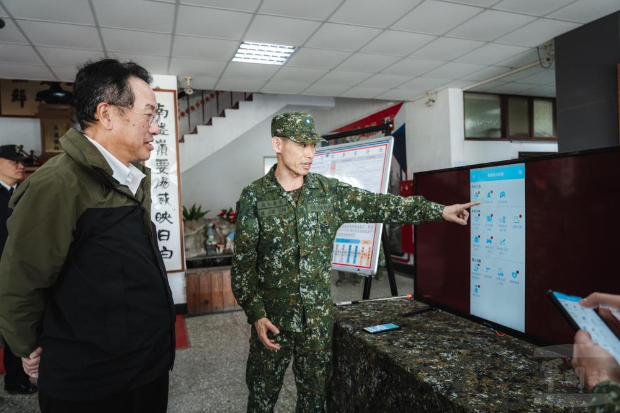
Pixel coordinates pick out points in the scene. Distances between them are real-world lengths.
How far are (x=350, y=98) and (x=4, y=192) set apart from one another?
19.0ft

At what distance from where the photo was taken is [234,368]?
262 centimetres

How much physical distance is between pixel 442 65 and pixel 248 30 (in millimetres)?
2206

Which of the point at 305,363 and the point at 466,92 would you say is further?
the point at 466,92

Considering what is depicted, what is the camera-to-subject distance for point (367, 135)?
6.65m

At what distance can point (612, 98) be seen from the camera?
10.0 ft

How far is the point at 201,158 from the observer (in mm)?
5953

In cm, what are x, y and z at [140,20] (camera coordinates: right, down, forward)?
(-127, -140, 278)

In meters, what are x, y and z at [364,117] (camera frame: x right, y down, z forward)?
(0.98, -1.58, 6.59)

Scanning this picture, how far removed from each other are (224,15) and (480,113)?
150 inches

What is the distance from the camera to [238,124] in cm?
616

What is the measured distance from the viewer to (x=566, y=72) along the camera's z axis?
3.38 m

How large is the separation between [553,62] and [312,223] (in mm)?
4010

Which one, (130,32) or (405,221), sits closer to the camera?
(405,221)

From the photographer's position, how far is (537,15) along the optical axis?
118 inches

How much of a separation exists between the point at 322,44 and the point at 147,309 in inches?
118

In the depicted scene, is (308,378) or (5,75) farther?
(5,75)

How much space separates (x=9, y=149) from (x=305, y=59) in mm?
2597

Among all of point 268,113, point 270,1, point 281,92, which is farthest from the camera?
point 268,113

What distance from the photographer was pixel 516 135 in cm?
532

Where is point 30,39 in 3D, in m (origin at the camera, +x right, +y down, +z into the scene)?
(-2.26, -1.35, 2.99)

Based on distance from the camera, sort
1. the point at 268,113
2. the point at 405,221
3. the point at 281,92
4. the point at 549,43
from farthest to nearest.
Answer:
the point at 268,113, the point at 281,92, the point at 549,43, the point at 405,221

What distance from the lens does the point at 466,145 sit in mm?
4984
